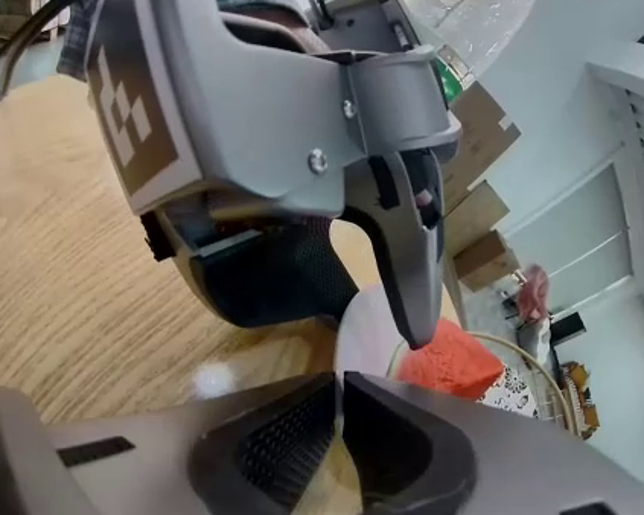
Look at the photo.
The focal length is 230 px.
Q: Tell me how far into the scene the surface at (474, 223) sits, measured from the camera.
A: 235.3 centimeters
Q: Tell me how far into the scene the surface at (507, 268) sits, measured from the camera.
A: 221.9 centimeters
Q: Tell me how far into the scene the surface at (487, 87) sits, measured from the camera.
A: 143.4 centimeters
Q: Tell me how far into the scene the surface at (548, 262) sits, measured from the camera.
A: 270.1 centimeters
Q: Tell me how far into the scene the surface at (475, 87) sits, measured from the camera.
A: 137.4 centimeters
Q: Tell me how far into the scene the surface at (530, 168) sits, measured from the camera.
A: 178.2 centimeters
